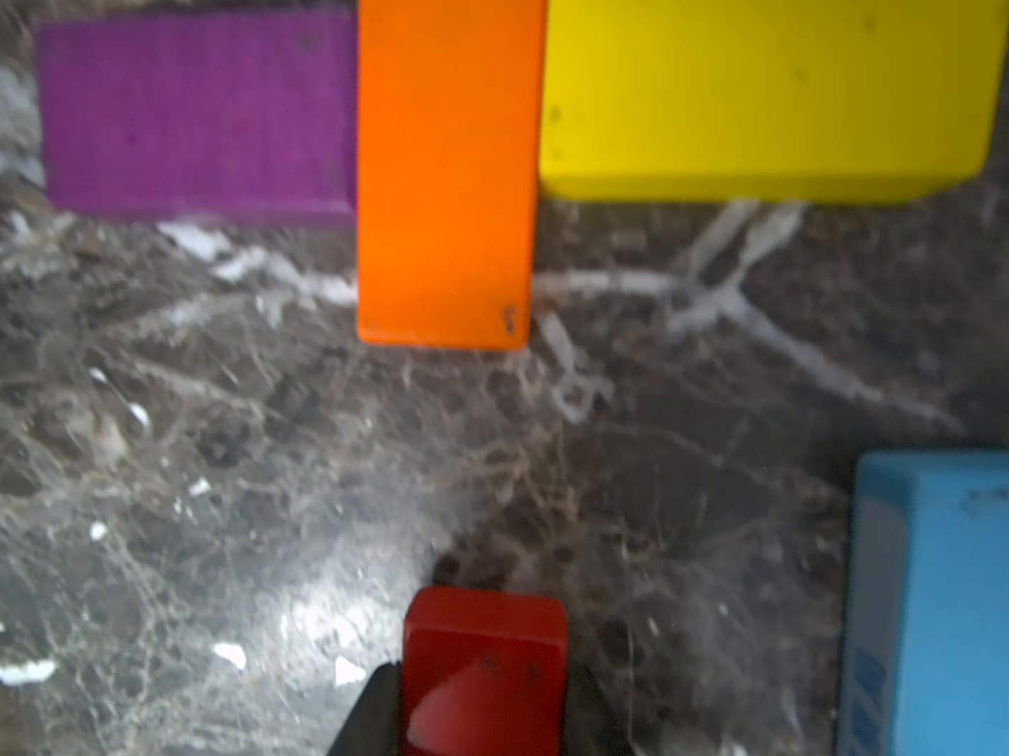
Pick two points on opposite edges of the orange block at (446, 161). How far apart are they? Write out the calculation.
Physical span ~ 2.9 cm
Opposite edges: (357, 159), (537, 164)
Span in pixels = sqrt((537 - 357)**2 + (164 - 159)**2) = 180 px
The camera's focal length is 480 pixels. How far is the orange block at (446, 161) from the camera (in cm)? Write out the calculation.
Distance from the camera = focal length * physical span / span in pixels = 480 * 2.9 / 180 = 7.7 cm
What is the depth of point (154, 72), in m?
0.080
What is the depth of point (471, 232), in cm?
7.5
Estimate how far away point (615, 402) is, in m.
0.090
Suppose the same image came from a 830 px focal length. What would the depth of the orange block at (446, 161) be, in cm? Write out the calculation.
Distance from the camera = focal length * physical span / span in pixels = 830 * 2.9 / 180 = 13.4 cm
